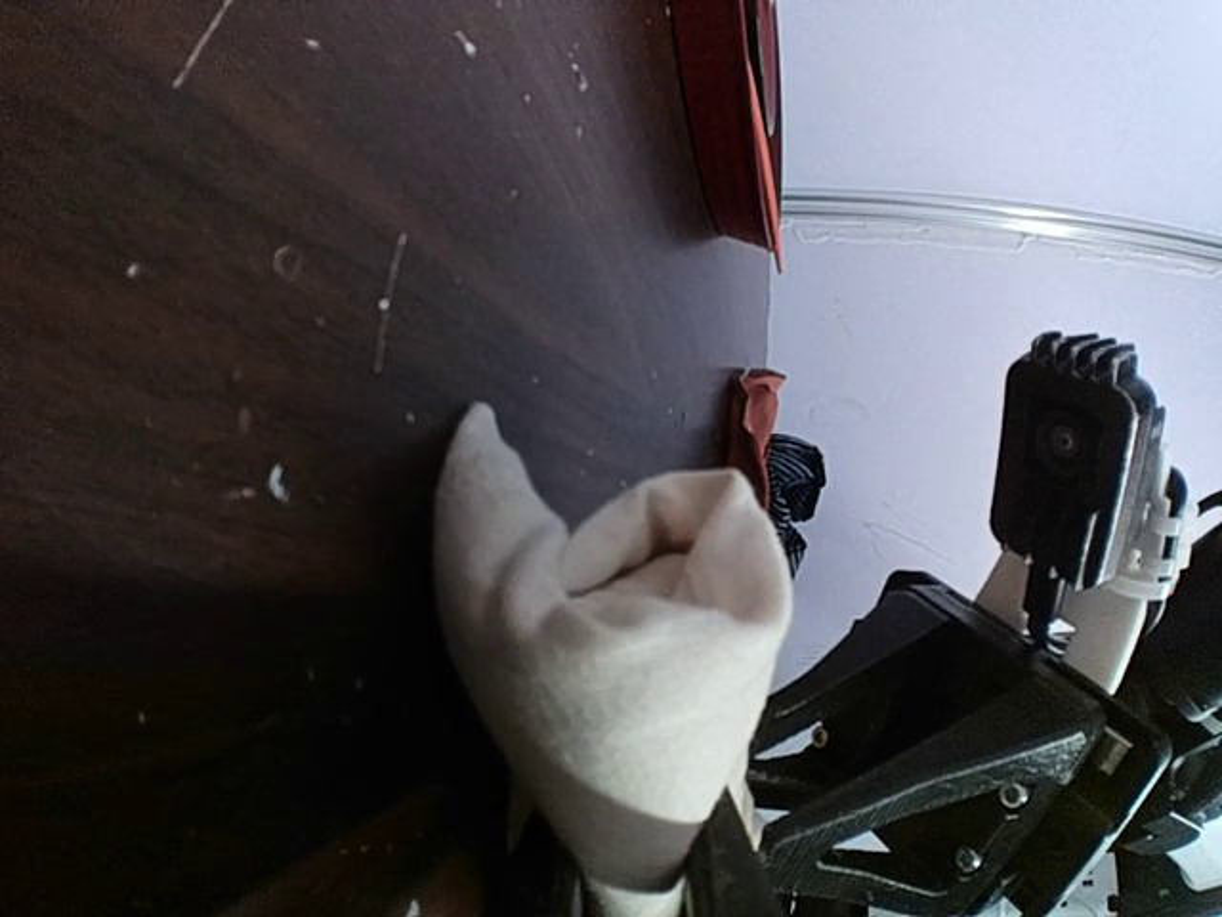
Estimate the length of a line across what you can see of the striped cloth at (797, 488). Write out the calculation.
Real size ≈ 11.8 cm
Edges: (797, 438), (797, 570)
Apparent size = 570 - 438 = 132 px
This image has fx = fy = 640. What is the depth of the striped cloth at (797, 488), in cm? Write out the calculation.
Depth = focal length * real size / apparent size = 640 * 11.8 / 132 = 57.2 cm
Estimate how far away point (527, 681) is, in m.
0.071
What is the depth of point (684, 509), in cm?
10.1
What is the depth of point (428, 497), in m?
0.085
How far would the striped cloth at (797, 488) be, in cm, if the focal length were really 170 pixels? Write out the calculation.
Depth = focal length * real size / apparent size = 170 * 11.8 / 132 = 15.2 cm
